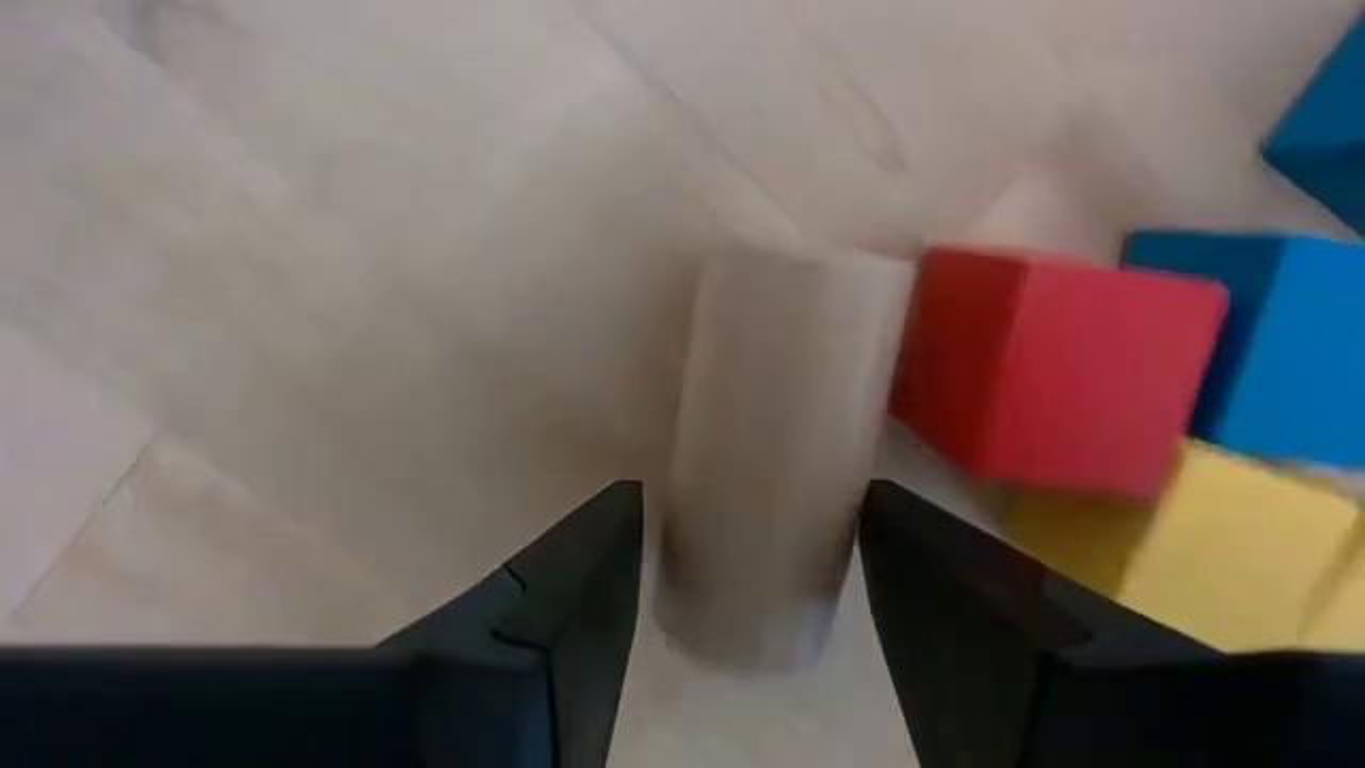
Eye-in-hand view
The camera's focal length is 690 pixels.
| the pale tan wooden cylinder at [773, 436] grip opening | 1.1 inches |
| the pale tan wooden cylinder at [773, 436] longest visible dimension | 2.3 inches |
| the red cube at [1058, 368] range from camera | 3.5 inches |
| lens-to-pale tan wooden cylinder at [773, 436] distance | 3.6 inches |
